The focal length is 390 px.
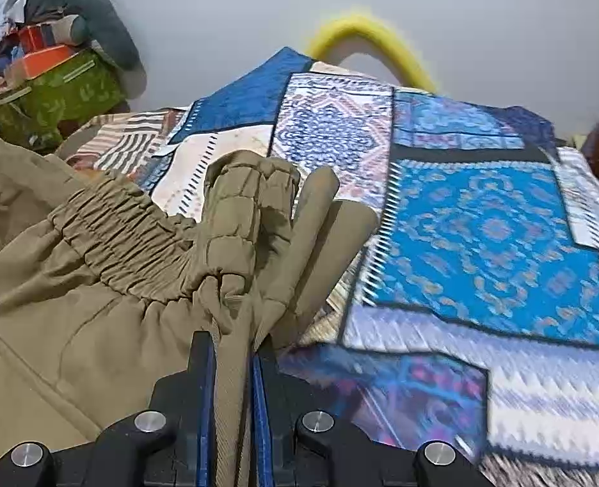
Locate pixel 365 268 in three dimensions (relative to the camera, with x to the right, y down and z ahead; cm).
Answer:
(6.2, 2.3, 36.7)

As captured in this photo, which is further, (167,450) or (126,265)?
(126,265)

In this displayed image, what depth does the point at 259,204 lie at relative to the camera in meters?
0.131

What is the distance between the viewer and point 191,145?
0.605 m

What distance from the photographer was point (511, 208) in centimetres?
41.0

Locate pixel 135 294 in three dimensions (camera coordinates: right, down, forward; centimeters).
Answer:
(-6.4, 2.0, 14.5)

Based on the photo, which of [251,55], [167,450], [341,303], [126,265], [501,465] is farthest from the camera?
[251,55]

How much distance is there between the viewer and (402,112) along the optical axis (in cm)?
56.1

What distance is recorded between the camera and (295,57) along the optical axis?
68.7 cm

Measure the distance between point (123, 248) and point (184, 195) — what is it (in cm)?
39.6

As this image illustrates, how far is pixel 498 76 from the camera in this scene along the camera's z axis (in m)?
1.174

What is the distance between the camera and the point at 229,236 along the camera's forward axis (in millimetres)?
127

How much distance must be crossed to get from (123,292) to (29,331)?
0.047 meters

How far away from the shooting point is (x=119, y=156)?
33.23 inches

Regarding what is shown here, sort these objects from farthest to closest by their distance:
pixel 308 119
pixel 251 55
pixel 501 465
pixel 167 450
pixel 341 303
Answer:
pixel 251 55, pixel 308 119, pixel 341 303, pixel 501 465, pixel 167 450

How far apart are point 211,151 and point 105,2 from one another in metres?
1.186

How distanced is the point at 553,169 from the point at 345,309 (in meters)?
0.353

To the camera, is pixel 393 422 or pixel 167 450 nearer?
pixel 167 450

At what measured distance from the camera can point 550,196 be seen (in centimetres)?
40.8

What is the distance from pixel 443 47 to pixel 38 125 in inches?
59.17

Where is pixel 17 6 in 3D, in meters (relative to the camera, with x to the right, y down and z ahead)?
(-1.109, -1.018, 1.108)

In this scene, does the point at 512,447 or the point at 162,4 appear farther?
the point at 162,4

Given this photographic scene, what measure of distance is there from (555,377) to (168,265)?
0.309 metres
